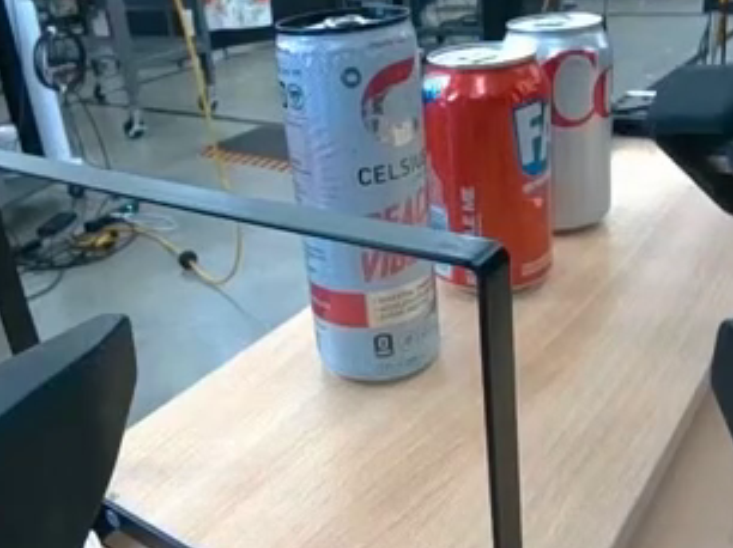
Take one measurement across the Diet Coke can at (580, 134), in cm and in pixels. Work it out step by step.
Actual span ~ 12.8 cm
Opposite edges: (550, 15), (602, 219)
Span in pixels = sqrt((602 - 550)**2 + (219 - 15)**2) = 211 px
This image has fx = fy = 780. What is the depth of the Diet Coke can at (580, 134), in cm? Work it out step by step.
Depth = focal length * actual span / span in pixels = 780 * 12.8 / 211 = 47.3 cm
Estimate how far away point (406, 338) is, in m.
0.342
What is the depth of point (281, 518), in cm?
26.8
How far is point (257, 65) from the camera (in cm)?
511.6
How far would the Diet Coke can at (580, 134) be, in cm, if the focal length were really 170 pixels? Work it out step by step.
Depth = focal length * actual span / span in pixels = 170 * 12.8 / 211 = 10.3 cm
